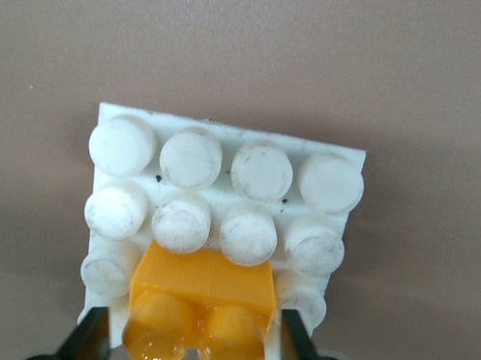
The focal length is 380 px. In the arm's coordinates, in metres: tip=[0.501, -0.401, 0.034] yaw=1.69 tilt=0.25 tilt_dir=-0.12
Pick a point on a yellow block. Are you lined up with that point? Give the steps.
Yellow block: at (201, 318)
Going straight down, the gripper lands at: (195, 324)
Offset right in the picture ≈ 0.004 m
Offset up in the picture ≈ 0.007 m
Picture right, in the arm's axes = (cos(yaw), sin(yaw)) = (cos(1.69), sin(1.69)) = (-0.119, 0.993)
Picture up, in the arm's axes = (-sin(yaw), cos(yaw)) = (-0.993, -0.119)
Move = offset right × picture right + offset up × picture up = 0.004 × (-0.119, 0.993) + 0.007 × (-0.993, -0.119) = (-0.007, 0.003) m
Target = tip + move = (0.501, -0.401) + (-0.007, 0.003) = (0.494, -0.398) m
Distance to move = √((-0.007)² + 0.003²) = 0.008 m
Lined up (within 0.02 m)? 0.008 < 0.02, so yes
